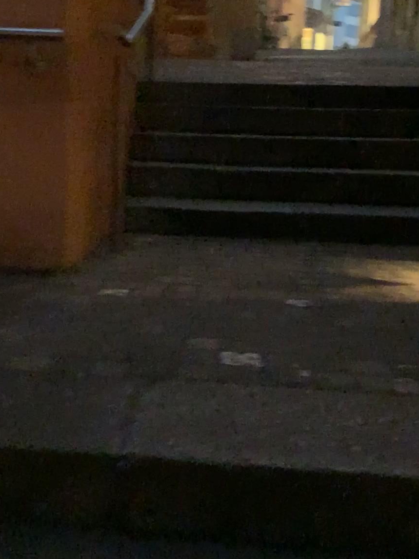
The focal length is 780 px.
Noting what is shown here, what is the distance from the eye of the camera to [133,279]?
107 inches

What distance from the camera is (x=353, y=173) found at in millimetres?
3959

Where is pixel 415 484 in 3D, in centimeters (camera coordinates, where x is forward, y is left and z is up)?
(143, -37, -36)

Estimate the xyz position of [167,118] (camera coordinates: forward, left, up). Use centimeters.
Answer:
(453, 25, 95)

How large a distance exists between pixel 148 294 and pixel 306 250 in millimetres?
1040

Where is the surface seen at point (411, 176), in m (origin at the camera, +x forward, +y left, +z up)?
(4.04, -1.04, 0.53)

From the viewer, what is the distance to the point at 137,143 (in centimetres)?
414

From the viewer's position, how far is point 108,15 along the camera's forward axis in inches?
131

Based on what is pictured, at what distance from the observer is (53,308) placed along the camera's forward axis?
233 centimetres

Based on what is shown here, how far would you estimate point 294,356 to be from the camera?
2.03 meters

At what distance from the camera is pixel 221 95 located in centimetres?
488

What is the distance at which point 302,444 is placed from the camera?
1539 millimetres

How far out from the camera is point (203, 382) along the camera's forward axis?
5.96 ft

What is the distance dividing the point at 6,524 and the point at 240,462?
0.45 meters
